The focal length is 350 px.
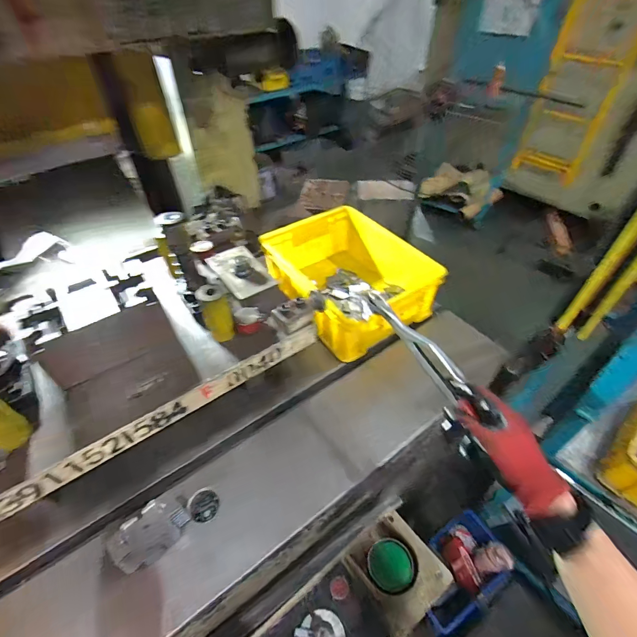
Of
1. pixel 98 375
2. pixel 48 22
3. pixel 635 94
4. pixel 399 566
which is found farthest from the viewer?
pixel 635 94

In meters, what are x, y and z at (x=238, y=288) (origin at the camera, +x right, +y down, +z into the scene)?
(-0.149, -0.056, 0.649)

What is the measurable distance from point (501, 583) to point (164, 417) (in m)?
1.153

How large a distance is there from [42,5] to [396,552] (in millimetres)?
757

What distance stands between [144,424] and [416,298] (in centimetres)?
54.1

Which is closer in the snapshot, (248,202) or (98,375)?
(98,375)

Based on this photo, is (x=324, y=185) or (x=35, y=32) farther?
(x=324, y=185)

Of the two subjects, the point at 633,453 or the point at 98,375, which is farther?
the point at 633,453

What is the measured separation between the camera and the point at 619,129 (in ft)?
6.804

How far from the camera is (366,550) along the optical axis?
57.9 centimetres

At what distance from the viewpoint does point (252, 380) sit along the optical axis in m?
0.661

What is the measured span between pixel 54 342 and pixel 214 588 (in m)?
0.406

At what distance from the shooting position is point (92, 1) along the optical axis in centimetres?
26.4

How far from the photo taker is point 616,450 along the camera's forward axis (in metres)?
0.747

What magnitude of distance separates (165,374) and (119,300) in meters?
0.135

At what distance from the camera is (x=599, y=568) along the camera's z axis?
0.327m

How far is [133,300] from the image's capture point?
0.522m

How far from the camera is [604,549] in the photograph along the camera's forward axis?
33.3 centimetres

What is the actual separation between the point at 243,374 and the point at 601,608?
1.612 feet

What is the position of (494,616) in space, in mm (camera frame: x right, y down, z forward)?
(522, 883, 1036)

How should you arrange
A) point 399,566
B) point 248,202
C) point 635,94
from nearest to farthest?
point 399,566, point 248,202, point 635,94

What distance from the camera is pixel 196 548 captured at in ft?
1.647

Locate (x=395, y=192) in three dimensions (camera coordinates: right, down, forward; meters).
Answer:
(0.454, -0.750, 2.078)
